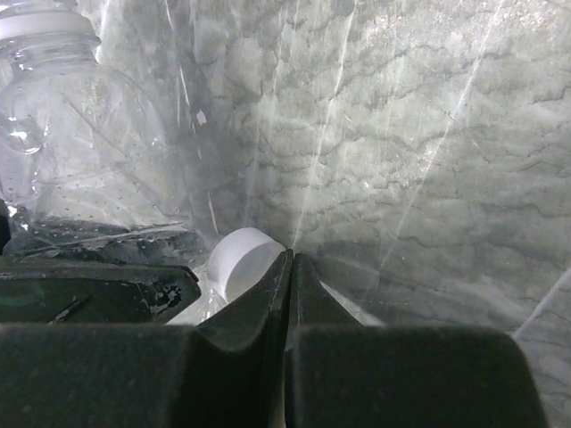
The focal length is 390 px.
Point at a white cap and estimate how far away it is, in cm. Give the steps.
Location: (245, 253)
Edges: (216, 289), (262, 233)
Span in the image = √((262 − 216)² + (289 − 233)²) = 72 px
Physical span ≈ 2.8 cm
Distance = focal length × physical span ÷ span in the image = 390 × 2.8 ÷ 72 = 15.2 cm
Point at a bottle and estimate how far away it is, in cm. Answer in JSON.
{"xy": [86, 155], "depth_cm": 12.5}
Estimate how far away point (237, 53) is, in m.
0.134
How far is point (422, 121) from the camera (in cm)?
9.5
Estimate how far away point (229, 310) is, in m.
0.088
